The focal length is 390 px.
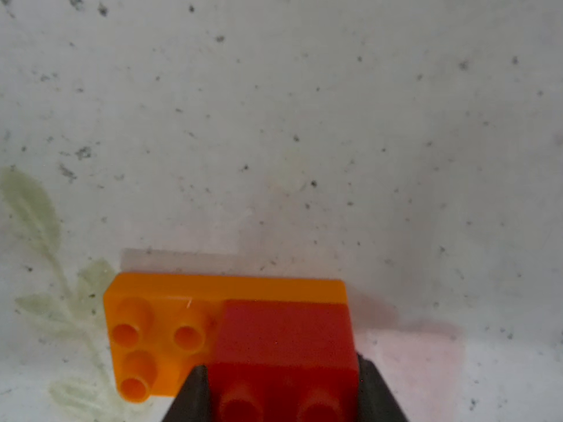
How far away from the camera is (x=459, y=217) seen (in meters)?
0.10

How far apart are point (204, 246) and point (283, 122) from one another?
0.04 m

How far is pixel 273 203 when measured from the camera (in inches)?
4.01

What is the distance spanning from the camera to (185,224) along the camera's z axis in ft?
0.35

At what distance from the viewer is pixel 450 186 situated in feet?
0.32

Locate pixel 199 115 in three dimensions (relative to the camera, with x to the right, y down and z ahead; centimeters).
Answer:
(-2.0, -2.2, 9.4)

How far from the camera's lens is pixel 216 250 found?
109mm

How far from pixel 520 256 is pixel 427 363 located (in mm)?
39

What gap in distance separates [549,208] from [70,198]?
12.4 centimetres

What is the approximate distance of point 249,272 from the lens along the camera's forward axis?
0.11 m

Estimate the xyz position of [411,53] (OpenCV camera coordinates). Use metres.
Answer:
(0.029, -0.033, 0.085)

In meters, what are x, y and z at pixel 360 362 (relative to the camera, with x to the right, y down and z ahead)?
(0.019, 0.033, 0.097)

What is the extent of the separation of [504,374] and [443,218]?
0.05 metres

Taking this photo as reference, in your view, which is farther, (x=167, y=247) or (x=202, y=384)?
(x=167, y=247)

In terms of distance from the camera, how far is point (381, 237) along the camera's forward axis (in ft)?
0.34

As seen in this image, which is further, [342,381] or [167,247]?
[167,247]

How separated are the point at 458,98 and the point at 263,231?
2.24 inches

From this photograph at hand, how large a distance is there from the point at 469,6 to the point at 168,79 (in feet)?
0.23

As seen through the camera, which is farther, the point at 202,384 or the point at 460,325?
the point at 460,325

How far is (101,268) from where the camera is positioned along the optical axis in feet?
0.38

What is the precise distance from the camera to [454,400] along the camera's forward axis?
0.402ft
